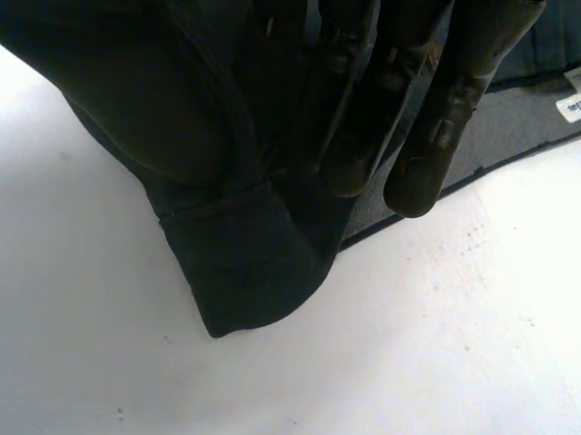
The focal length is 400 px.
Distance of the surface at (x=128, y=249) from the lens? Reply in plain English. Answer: That's 4.7 inches.
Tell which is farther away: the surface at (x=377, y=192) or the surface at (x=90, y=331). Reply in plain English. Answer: The surface at (x=377, y=192) is the more distant one.
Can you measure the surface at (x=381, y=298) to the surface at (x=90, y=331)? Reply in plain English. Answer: That's roughly 4.1 inches.
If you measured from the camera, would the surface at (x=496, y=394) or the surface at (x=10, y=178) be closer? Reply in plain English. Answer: The surface at (x=10, y=178), it seems.
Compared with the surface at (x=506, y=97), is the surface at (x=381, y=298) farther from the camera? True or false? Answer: false
